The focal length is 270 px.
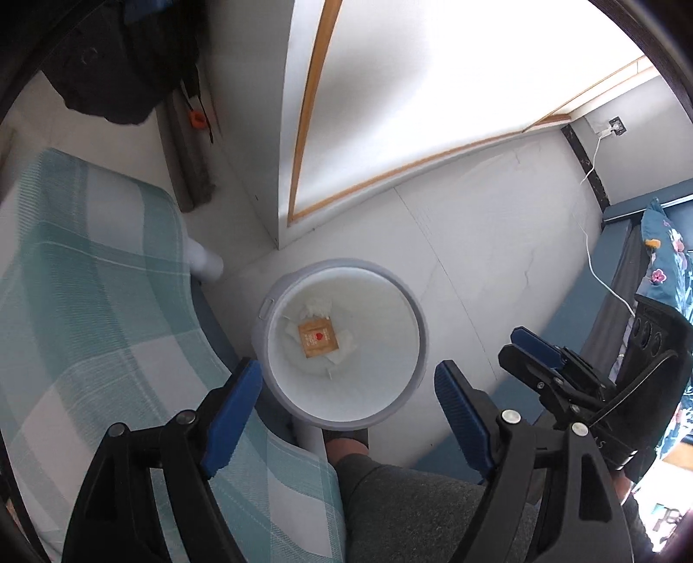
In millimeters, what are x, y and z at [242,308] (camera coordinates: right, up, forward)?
(-196, -25, 481)

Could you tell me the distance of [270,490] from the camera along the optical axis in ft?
0.539

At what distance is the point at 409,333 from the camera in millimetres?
332

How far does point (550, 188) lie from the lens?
0.753 metres

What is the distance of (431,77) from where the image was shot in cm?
17.3

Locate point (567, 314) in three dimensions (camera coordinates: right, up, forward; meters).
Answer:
(0.678, -0.057, 0.607)

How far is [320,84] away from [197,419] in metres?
0.186

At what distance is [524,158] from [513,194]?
226mm

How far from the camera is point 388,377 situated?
35.0 centimetres

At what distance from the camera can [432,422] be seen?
0.561 meters

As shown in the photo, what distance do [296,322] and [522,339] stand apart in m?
0.371

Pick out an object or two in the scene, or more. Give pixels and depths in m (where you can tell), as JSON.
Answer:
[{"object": "white round trash bin", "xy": [403, 295], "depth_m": 0.315}, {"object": "teal checked cover", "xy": [87, 303]}, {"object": "white cable", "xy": [593, 271]}]

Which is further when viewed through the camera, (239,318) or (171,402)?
(239,318)

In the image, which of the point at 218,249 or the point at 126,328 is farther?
the point at 218,249

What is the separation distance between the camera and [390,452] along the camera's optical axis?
0.529 m

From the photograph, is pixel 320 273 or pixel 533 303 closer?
pixel 320 273

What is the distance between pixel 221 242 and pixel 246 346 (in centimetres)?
20.8

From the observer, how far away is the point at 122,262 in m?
0.139
